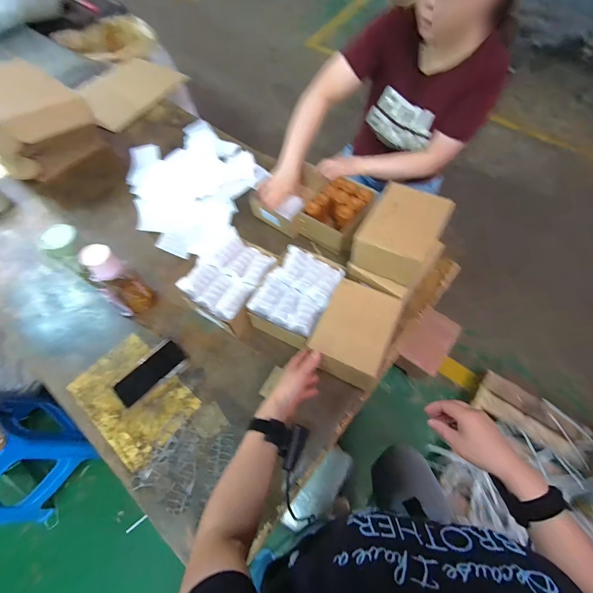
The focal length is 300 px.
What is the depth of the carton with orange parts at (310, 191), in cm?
85.1
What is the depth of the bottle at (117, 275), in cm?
69.4
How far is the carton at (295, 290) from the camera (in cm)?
72.3
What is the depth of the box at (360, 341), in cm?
65.5
